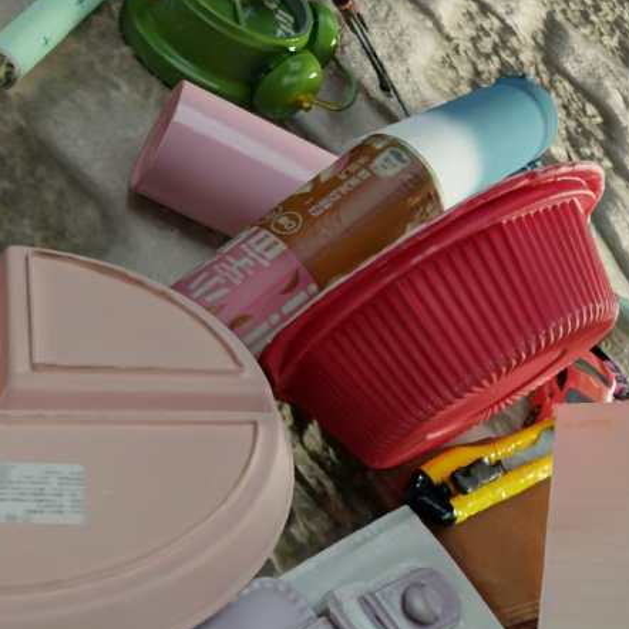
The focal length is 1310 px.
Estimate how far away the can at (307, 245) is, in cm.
62.3
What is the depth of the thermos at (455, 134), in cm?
84.8
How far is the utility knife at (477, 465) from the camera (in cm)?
64.3
